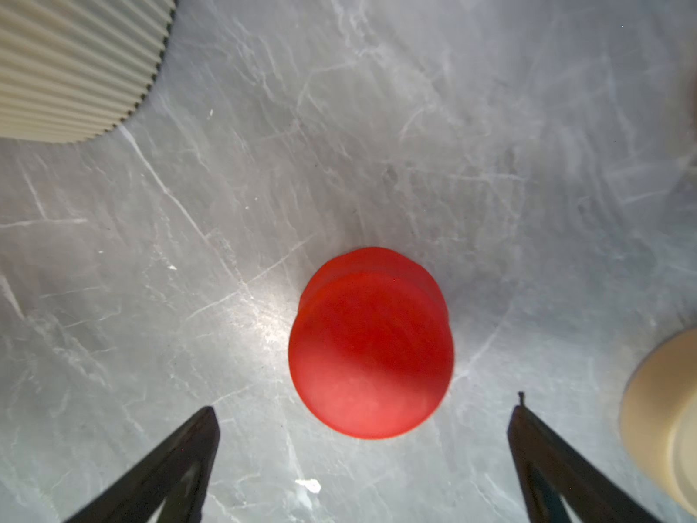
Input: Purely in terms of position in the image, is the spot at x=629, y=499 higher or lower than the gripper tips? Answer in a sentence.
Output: The spot at x=629, y=499 is lower in the image.
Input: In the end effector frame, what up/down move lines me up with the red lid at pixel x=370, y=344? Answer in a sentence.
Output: To bring the jaws onto the red lid at pixel x=370, y=344 vertically in the wrist view, the gripper should travel 0.5 inches up.
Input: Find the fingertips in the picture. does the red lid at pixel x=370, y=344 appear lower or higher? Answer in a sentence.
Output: In the picture, the red lid at pixel x=370, y=344 appears higher than the fingertips.
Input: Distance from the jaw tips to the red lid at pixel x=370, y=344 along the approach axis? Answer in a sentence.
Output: The red lid at pixel x=370, y=344 lies ahead of the gripper tips, along the gripper axis, by 0.8 inches.
